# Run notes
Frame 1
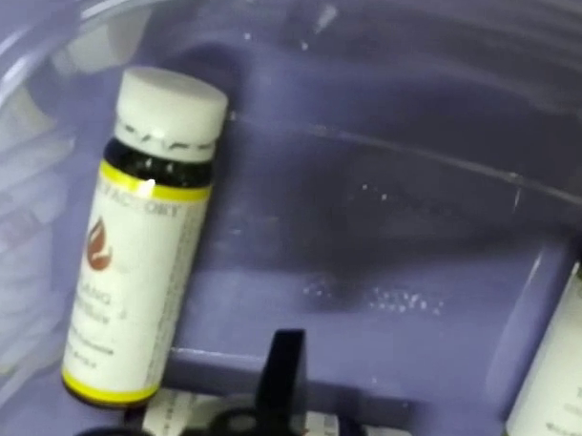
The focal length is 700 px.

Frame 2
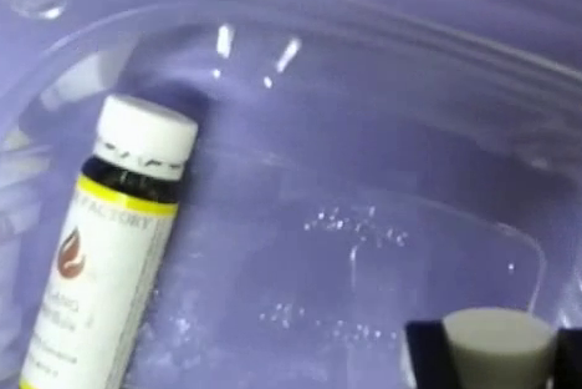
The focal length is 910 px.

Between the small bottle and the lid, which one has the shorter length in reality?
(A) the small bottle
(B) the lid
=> (B)
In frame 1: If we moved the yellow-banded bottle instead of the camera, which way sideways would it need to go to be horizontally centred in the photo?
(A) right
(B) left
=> (A)
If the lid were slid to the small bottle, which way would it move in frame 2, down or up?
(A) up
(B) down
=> (B)
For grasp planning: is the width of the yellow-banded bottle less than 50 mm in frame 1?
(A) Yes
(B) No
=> (A)
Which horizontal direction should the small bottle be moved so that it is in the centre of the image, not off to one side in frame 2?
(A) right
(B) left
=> (A)
